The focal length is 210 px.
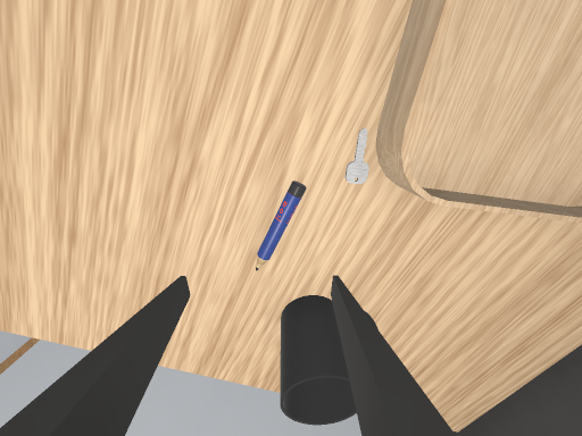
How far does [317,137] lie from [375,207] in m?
0.10

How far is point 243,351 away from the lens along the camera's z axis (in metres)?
0.31

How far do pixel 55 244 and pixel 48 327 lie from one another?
0.14 meters

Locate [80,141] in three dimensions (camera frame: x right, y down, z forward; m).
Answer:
(-0.190, -0.069, 0.190)

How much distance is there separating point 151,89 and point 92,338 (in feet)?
1.09

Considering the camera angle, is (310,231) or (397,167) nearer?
(397,167)

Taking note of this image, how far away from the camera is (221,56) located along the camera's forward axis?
16.9cm

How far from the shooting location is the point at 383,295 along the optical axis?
0.28 m

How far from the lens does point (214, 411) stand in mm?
477

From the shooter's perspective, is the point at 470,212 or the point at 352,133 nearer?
the point at 352,133

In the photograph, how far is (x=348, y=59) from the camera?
173 millimetres

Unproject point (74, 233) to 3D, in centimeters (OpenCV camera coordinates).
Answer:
(-23.1, 1.6, 22.5)

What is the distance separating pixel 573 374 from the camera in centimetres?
32.8

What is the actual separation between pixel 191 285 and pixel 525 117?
0.38 m

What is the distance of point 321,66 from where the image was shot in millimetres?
174

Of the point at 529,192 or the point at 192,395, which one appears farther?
the point at 192,395

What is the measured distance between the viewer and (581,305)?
297 millimetres
